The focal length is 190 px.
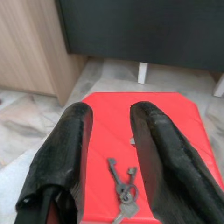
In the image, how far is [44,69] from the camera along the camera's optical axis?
31.32 inches

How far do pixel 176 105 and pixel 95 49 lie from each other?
569 millimetres

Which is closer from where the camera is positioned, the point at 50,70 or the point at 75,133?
the point at 75,133

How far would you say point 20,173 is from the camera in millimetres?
779

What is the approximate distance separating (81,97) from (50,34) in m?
0.381

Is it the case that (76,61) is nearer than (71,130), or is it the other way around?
(71,130)

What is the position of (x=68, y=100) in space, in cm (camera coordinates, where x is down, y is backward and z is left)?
(-6.7, -102.0, 23.9)

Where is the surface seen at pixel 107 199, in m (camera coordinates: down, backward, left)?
(0.135, -0.292, 0.007)

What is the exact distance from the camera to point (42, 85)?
0.886 metres

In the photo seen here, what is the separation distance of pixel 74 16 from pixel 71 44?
0.442 ft

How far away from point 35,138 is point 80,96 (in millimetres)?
324

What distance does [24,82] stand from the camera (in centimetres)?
90.3

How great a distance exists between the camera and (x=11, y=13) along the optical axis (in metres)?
0.610

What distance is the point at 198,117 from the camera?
39.0 centimetres

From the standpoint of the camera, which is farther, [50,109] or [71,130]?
[50,109]

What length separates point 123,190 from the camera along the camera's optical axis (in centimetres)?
29.4

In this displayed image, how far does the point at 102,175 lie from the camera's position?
1.027 feet
